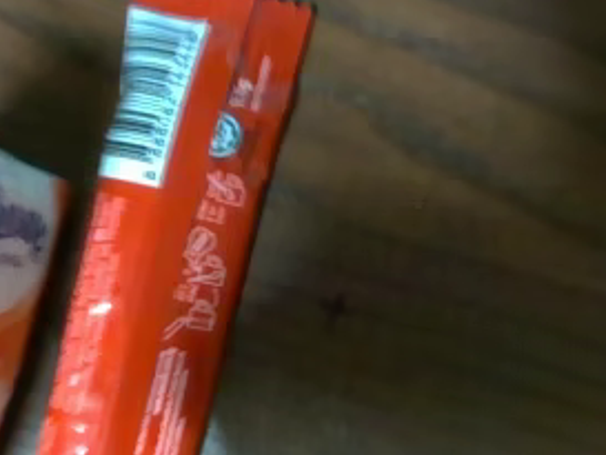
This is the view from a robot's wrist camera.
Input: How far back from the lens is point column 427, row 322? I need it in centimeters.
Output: 13.4 centimeters
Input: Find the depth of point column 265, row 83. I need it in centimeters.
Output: 13.4 centimeters
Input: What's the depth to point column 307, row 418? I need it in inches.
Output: 5.2 inches
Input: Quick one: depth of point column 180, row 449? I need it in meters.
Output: 0.127 meters
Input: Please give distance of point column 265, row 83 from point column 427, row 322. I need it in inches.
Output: 2.1 inches
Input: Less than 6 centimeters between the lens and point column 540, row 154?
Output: no
